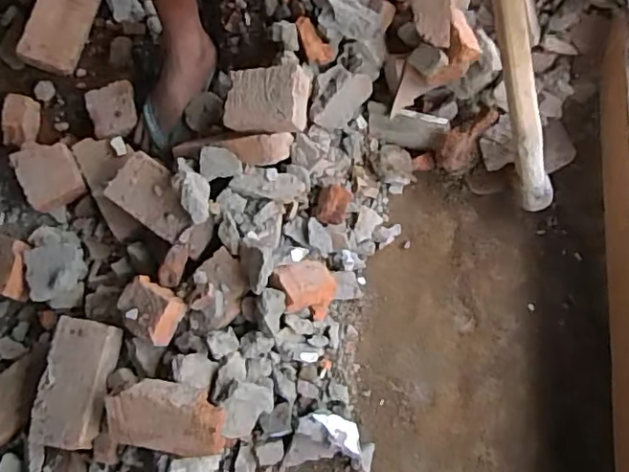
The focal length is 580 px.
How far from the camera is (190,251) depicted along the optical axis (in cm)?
85.9

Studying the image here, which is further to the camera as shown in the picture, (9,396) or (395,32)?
(395,32)

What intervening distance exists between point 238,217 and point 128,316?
8.19 inches

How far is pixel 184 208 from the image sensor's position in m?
0.877

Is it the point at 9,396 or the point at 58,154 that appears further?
the point at 58,154

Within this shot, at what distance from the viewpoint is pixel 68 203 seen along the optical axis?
3.147 feet

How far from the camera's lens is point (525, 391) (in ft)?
2.754

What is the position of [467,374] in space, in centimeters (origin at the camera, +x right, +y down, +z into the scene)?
(23.5, 21.4, 86.1)

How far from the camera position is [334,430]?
2.614 ft

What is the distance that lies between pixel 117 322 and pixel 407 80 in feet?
1.878

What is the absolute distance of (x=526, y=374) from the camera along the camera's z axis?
2.777 ft

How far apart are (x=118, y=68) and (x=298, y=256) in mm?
487

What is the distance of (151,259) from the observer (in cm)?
90.7

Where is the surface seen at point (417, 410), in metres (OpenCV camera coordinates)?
(0.156, 0.262, 0.843)

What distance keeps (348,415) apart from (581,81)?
632mm

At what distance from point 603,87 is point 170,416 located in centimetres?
80.3

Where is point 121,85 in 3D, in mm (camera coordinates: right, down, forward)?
(-318, -246, 999)

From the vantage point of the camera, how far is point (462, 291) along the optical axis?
0.905 meters

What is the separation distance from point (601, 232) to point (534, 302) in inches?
5.93

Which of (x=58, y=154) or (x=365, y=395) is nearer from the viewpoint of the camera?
(x=365, y=395)

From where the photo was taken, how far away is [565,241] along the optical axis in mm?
899
